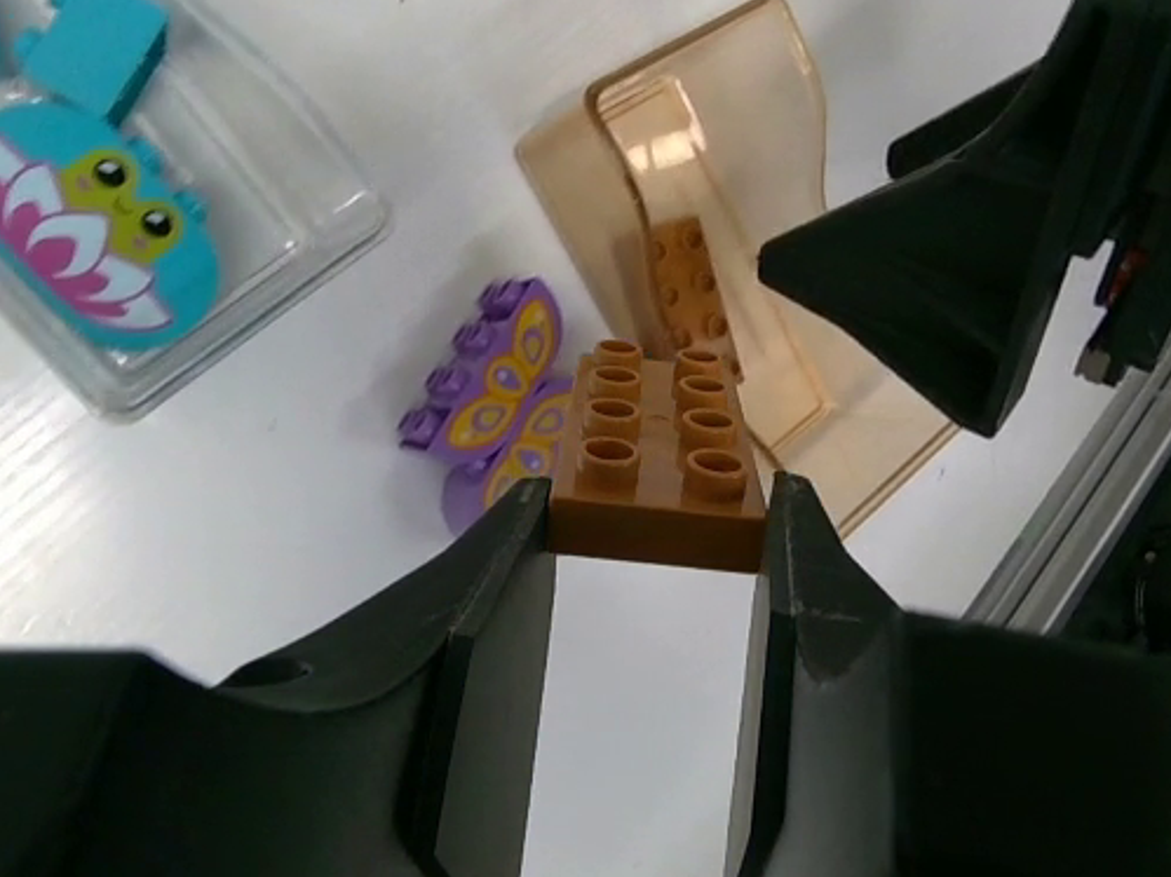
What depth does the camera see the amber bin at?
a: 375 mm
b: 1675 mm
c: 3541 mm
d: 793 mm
a: 375 mm
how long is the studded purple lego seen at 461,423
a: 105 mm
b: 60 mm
b: 60 mm
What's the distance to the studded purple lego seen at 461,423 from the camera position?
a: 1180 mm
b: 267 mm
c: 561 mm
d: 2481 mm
b: 267 mm
